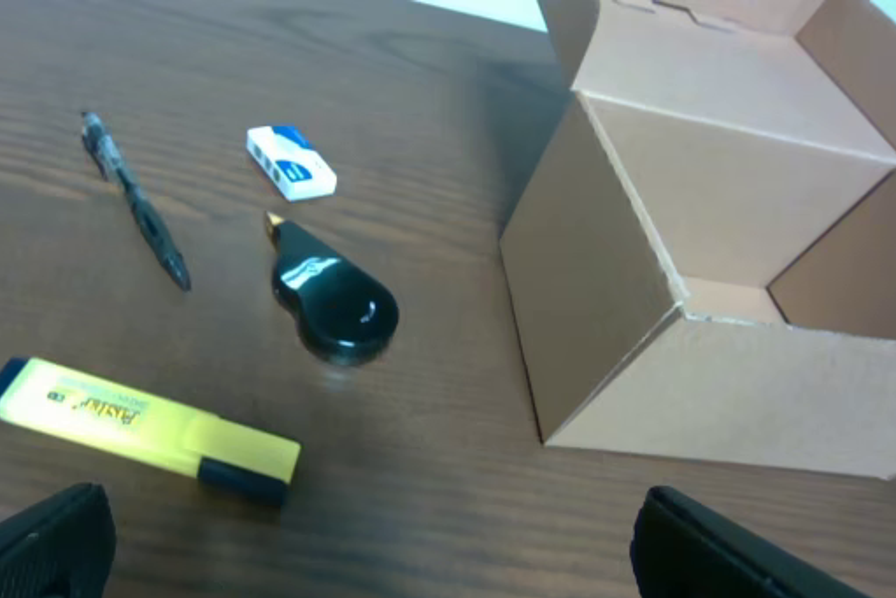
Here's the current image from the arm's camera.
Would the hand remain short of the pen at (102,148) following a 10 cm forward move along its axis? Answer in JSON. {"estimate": true}
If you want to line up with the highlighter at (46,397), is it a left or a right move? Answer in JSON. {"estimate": "left"}
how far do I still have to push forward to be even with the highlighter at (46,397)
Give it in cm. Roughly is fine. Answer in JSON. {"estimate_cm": 10}
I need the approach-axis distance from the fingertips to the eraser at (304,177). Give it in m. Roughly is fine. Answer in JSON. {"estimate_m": 0.24}
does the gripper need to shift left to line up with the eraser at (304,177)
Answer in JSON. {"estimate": true}
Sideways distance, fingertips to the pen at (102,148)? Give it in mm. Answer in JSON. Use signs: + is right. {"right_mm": -143}
